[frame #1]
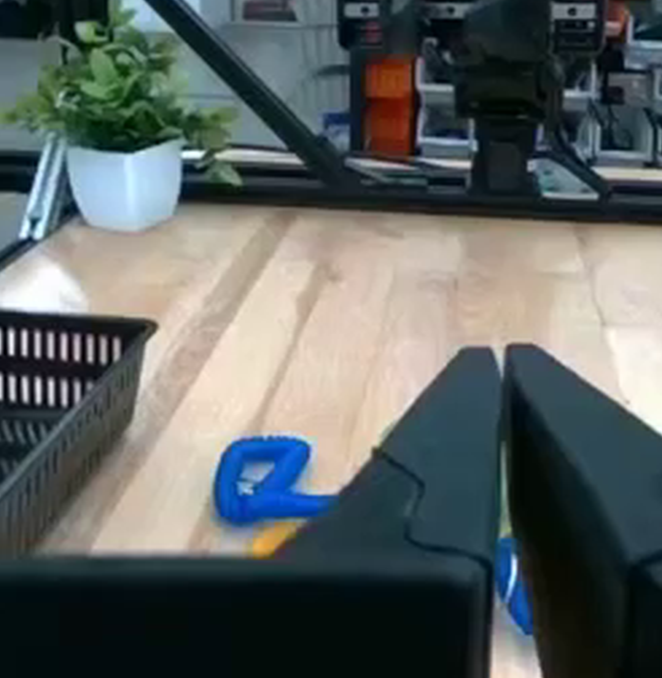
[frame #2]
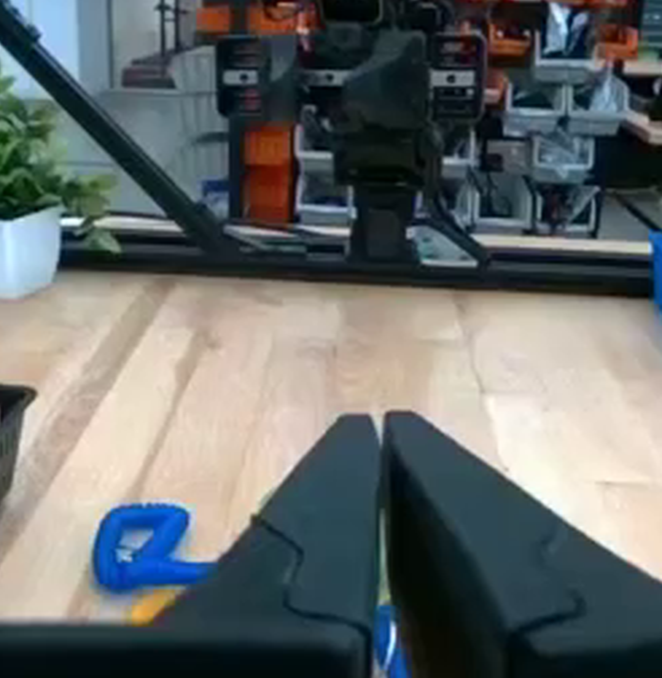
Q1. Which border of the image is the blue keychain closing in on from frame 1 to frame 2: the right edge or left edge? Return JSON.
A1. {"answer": "left edge"}

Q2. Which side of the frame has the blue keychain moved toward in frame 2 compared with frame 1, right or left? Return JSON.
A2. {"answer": "left"}

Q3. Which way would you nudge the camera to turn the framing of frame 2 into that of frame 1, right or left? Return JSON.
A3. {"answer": "left"}

